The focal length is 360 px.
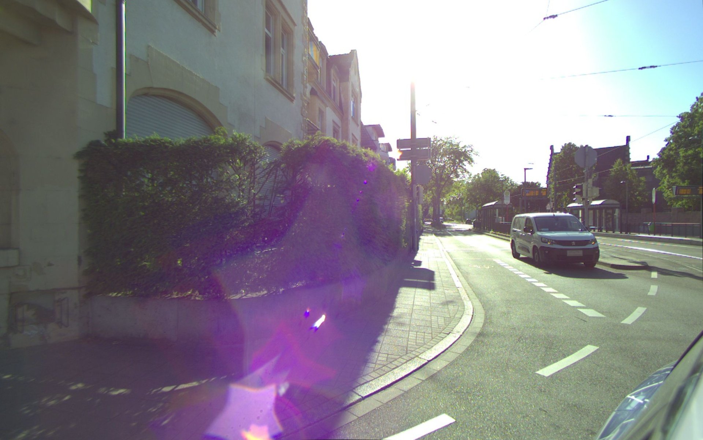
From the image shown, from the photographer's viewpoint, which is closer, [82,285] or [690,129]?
[82,285]

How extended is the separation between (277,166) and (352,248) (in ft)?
5.41

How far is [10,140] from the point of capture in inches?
161

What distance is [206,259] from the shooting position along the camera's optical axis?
4.19 meters

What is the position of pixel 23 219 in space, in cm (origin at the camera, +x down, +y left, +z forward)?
(4, 368, 414)

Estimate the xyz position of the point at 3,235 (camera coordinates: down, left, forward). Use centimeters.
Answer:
(21, 388, 411)

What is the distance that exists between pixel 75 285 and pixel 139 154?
170cm

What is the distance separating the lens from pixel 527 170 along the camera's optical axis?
2474 cm

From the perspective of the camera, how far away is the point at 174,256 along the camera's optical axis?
418 centimetres

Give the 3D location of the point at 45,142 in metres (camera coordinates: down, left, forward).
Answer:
(-0.81, 3.50, 4.22)

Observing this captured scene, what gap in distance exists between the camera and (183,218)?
4166 millimetres

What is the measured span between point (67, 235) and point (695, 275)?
13.5 meters

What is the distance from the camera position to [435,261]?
12.9m

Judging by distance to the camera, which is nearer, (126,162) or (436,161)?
(126,162)

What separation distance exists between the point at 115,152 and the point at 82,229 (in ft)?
3.27

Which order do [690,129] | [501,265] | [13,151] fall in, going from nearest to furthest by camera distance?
[13,151] → [501,265] → [690,129]

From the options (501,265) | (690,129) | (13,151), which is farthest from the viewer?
(690,129)

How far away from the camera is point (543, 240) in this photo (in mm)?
11908

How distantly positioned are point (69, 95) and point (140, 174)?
4.17 ft

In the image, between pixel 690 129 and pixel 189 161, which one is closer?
pixel 189 161

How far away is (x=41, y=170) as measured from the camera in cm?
420

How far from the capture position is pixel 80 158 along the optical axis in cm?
438

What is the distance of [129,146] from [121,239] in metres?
1.09
